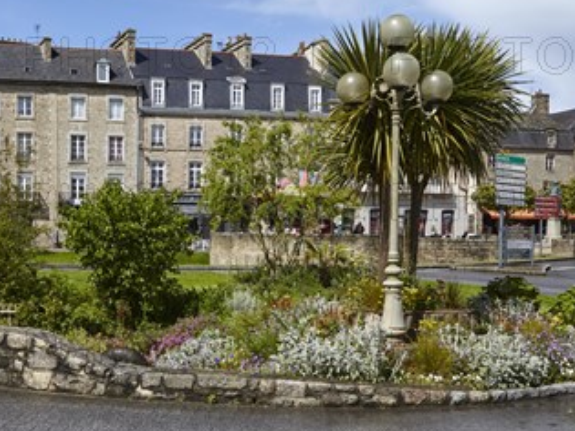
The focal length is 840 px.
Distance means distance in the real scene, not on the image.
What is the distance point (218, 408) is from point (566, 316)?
6894 mm

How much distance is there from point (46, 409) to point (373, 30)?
799 cm

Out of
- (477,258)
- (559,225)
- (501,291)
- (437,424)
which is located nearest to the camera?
(437,424)

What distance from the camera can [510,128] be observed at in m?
14.2

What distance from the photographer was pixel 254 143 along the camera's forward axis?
1699 cm

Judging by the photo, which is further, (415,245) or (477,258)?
(477,258)

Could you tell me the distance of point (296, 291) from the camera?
14.8m

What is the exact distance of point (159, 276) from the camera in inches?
496

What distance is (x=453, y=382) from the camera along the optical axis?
1019 centimetres

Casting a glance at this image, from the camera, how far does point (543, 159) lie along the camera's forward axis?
260 feet

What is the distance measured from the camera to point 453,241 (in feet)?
148

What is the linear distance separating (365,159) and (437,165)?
43.3 inches

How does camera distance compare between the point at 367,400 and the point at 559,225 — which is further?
the point at 559,225

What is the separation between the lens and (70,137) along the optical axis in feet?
192

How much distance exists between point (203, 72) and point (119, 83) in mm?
7561

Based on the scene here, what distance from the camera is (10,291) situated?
11.4 m

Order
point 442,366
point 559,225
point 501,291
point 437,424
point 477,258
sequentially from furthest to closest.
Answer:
1. point 559,225
2. point 477,258
3. point 501,291
4. point 442,366
5. point 437,424

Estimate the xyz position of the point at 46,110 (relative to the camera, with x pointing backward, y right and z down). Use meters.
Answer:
(-57.81, -16.82, -7.36)

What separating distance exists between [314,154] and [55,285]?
5956mm

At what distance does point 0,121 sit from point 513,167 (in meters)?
35.3

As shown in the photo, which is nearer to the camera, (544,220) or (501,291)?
(501,291)

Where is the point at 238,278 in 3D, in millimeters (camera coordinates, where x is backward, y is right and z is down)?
(-16073, -949, 1207)

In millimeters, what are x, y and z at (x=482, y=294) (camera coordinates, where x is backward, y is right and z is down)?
(-14666, 3301, 1360)
